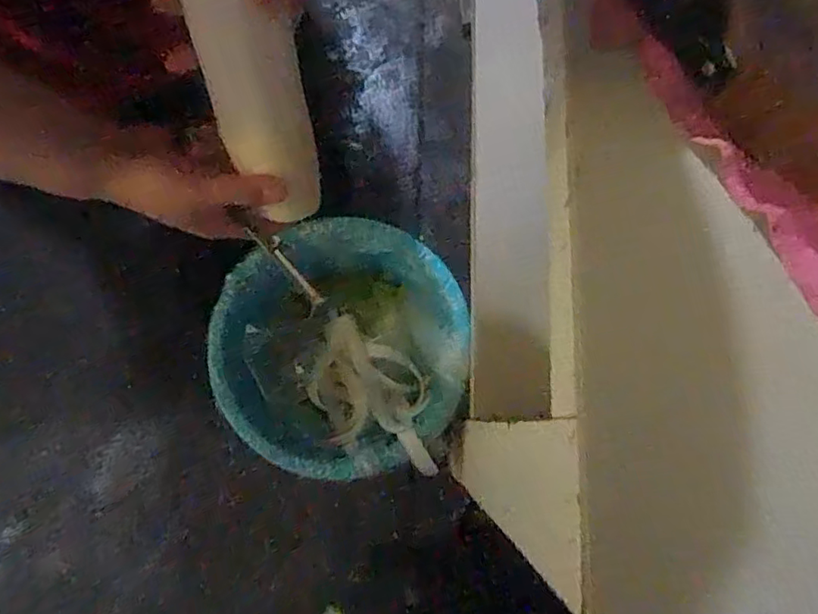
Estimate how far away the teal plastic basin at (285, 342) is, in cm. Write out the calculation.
Opposite edges: (207, 349), (471, 349)
Real size ≈ 33.4 cm
Size in the image = 471 - 207 = 264 px
Focal length ≈ 570 px
Distance from the camera = focal length × real size / size in the image = 570 × 33.4 / 264 = 72.1 cm
